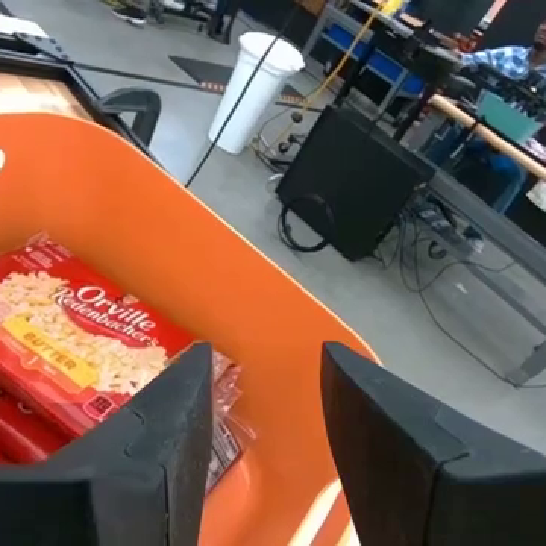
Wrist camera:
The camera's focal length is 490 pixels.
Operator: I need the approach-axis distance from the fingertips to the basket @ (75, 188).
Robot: 0.237 m or so.
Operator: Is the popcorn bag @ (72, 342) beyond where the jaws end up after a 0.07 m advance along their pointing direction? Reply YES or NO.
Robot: YES
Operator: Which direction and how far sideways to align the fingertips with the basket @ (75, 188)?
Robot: 0.114 m to the left or so.
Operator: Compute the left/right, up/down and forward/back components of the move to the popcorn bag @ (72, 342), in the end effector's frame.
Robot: Move 0.096 m to the left, 0.075 m down and 0.146 m forward.
